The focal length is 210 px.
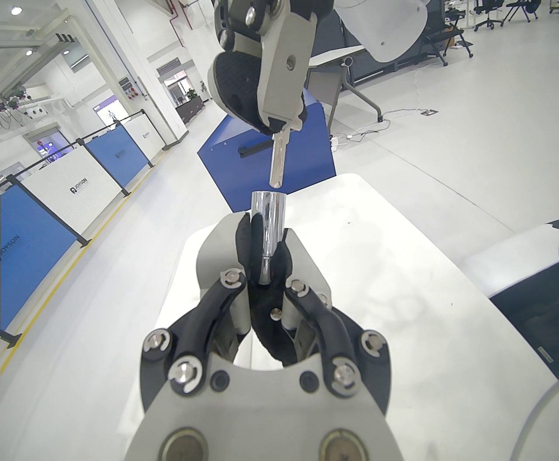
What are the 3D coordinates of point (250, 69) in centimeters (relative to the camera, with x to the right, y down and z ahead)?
(-0.9, -8.8, 10.9)

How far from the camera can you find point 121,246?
2332 millimetres

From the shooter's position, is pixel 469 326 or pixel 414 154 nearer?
pixel 469 326

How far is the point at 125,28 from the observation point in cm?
402.3

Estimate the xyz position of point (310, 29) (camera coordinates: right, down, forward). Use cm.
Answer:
(2.0, -9.5, 9.2)

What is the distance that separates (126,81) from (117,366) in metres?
5.887

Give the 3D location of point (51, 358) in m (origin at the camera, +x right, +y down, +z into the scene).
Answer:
(-1.636, 0.946, 1.422)

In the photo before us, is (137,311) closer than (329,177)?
No

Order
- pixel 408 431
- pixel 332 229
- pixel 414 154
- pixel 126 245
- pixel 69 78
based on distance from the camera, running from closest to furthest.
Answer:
pixel 408 431 < pixel 332 229 < pixel 414 154 < pixel 126 245 < pixel 69 78

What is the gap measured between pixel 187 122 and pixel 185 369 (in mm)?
8334

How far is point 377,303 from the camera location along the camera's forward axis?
33.4 cm

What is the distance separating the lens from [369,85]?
10.416ft

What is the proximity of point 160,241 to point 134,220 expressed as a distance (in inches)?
41.83

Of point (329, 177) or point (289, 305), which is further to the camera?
point (329, 177)

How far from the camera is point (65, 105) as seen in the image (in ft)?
15.261

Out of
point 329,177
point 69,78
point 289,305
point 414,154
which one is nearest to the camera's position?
point 289,305

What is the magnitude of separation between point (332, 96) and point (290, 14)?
8.101ft

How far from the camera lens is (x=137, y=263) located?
1.939 metres

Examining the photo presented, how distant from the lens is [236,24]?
103 millimetres

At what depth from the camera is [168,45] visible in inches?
208.19

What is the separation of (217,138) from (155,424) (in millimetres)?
815

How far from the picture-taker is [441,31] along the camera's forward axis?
2.891 metres

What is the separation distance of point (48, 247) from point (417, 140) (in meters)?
4.116
